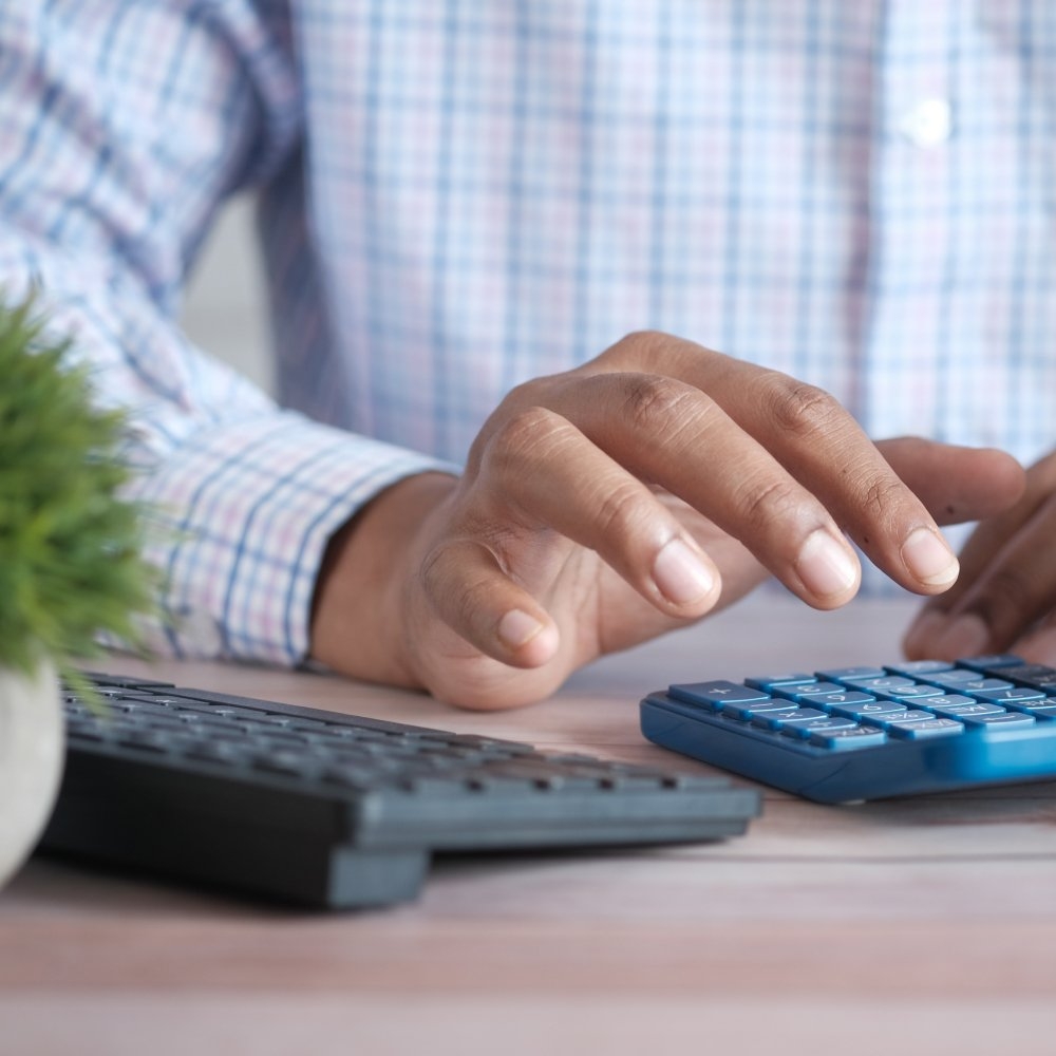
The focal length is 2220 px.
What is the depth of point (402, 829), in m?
0.383
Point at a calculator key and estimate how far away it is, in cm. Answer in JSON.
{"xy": [714, 693], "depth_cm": 51.6}
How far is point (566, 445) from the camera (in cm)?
51.7
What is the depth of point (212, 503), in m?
0.706
